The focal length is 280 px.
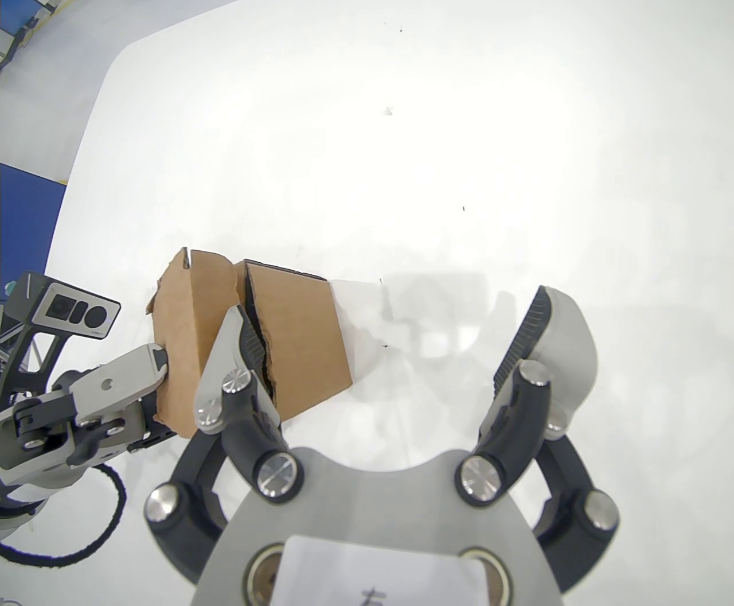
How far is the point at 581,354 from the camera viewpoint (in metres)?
0.078

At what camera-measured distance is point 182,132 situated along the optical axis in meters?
0.304

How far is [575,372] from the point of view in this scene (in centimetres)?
7.7

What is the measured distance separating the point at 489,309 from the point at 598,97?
156mm

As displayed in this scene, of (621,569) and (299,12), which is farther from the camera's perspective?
(299,12)

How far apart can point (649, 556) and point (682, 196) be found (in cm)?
20.3

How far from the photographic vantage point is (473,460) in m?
0.057

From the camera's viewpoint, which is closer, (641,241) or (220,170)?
(641,241)

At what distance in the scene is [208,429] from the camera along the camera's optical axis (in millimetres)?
73

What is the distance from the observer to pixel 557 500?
0.072 meters

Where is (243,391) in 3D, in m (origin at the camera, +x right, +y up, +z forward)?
(-0.037, -0.028, 0.077)

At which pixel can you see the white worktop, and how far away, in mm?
[435, 143], 204 mm

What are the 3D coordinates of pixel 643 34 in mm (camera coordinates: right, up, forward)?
(181, 176, 167)

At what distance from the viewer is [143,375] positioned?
133 mm

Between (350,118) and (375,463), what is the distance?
270mm

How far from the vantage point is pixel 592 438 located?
0.152m

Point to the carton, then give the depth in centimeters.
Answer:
(298, 337), 16.6 centimeters

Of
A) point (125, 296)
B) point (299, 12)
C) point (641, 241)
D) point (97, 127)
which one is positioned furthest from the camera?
point (97, 127)

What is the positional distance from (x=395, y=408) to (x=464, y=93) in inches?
9.19
